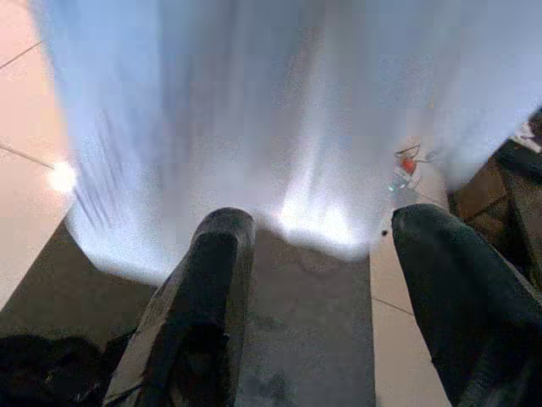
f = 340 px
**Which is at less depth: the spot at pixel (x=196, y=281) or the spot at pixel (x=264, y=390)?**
the spot at pixel (x=196, y=281)

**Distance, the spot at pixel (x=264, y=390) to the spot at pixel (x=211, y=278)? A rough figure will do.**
38 cm

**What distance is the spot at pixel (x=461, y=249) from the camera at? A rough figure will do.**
7 cm

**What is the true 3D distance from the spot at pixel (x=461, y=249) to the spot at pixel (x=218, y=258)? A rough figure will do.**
5 cm

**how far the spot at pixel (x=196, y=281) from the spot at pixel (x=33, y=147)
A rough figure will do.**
97 cm

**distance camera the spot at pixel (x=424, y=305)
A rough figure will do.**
8 cm

